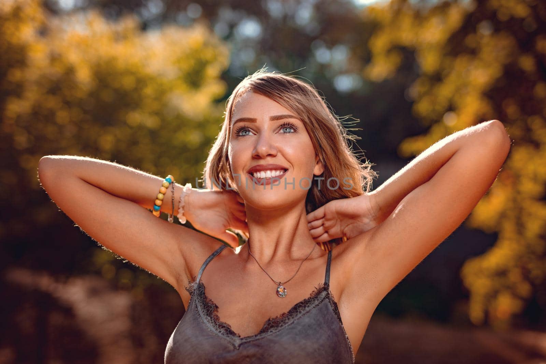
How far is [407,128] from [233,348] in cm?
1618

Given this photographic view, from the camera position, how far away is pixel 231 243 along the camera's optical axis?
2.58m

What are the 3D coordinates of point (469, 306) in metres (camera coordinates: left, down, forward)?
(-4.95, 3.15, 12.27)

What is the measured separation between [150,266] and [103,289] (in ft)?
24.4

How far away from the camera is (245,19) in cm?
2450

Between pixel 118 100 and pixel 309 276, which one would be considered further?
pixel 118 100

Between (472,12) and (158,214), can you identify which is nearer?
(158,214)

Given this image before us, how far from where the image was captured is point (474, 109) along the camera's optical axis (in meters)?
6.09

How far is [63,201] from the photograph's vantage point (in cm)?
230

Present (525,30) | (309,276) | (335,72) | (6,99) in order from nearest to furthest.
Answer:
(309,276) → (525,30) → (6,99) → (335,72)

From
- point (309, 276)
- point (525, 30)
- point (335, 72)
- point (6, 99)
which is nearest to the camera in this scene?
point (309, 276)

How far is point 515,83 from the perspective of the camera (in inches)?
229

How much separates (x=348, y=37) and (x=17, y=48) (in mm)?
18518

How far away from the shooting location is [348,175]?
2.45 meters

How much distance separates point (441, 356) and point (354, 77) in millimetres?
13702

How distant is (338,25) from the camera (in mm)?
23297

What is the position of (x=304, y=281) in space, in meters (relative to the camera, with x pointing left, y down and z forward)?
(-0.13, 0.42, 2.07)

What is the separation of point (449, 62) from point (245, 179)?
16.9ft

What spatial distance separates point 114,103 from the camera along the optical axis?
732 cm

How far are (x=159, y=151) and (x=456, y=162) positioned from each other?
5.91 meters

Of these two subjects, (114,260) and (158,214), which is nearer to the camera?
(158,214)

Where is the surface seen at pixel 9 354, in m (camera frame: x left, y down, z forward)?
(3.71, 2.43, 6.86)

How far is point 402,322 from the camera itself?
12.1 m
